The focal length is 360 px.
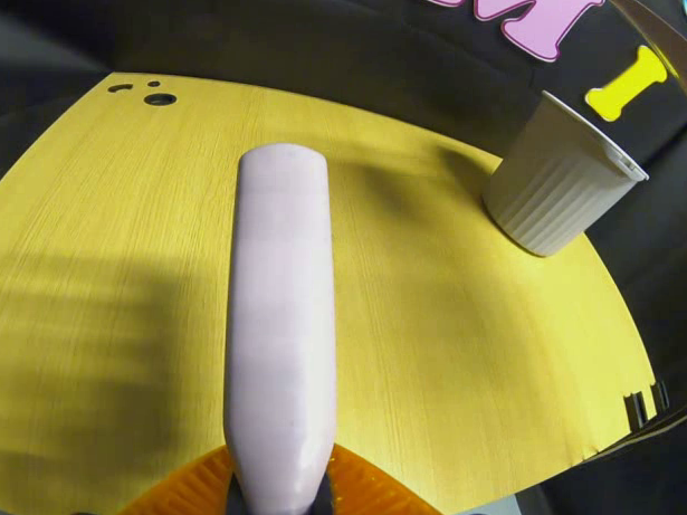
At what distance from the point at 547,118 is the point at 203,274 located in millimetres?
505

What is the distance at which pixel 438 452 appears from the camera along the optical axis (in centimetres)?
25.6

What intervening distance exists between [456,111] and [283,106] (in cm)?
35.3

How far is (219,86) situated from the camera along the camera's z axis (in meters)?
0.555

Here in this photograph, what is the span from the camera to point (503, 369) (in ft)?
1.139

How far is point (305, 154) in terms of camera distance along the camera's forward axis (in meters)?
0.138

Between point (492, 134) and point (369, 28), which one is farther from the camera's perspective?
point (492, 134)

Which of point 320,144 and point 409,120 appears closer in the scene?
point 320,144

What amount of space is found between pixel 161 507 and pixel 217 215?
0.310m

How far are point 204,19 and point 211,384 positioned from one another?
1.939 ft

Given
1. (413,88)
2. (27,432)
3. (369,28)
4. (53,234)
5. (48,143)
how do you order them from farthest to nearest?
(413,88), (369,28), (48,143), (53,234), (27,432)

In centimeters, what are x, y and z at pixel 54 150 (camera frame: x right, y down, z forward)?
(-34.7, -16.4, 31.7)

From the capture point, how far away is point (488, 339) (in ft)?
1.207

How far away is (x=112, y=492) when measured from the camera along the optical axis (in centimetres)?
14.4

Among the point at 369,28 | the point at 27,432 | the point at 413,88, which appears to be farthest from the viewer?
the point at 413,88

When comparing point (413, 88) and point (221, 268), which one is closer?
point (221, 268)

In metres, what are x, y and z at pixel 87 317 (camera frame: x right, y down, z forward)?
(-0.193, 0.051, 0.218)

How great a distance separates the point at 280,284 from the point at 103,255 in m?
0.237

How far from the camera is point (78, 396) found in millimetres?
177

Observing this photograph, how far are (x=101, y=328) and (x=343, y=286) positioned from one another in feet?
0.717

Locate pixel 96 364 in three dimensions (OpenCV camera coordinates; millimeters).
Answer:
(-173, 86, 198)

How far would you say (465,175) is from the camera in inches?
24.86

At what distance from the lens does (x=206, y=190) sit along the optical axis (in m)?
0.357
